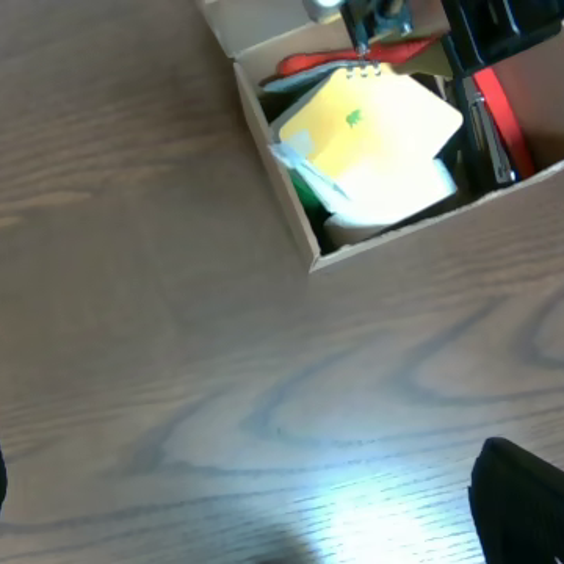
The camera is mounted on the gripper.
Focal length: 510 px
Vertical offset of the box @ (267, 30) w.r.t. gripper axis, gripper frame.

2.9 inches up

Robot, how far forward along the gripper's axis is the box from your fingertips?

Approximately 11.1 inches

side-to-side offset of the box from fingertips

0.8 inches to the right

